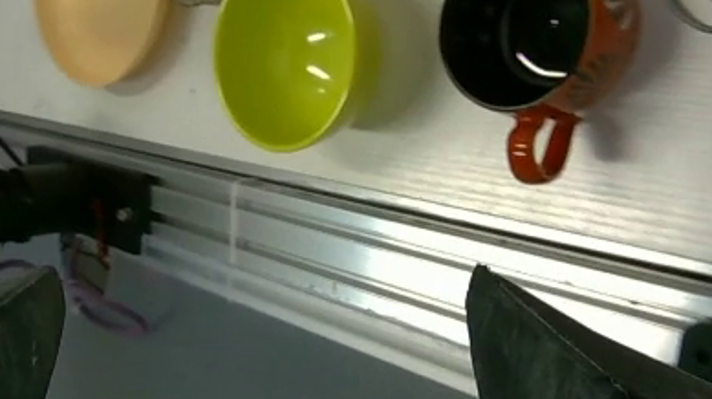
Q1. Would a small leftward step of the gripper, as seen by the wrist camera, shrink its side-to-side gap to the red-brown mug?
A1. no

Q2. Scanning the camera image from right to left, does the red-brown mug show up earlier than the gripper?
A2. yes

